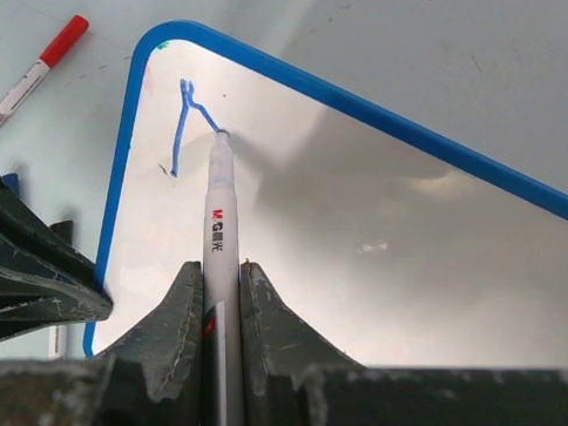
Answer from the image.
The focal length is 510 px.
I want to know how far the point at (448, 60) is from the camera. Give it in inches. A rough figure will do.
Roughly 14 inches
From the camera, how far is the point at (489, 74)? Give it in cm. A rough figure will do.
Roughly 36 centimeters
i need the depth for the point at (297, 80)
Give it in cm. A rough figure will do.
Roughly 16 centimeters
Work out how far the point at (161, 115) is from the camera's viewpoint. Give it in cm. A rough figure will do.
Roughly 18 centimeters
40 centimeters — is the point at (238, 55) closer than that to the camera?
Yep
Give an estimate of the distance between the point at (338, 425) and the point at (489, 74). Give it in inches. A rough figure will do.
Roughly 14 inches
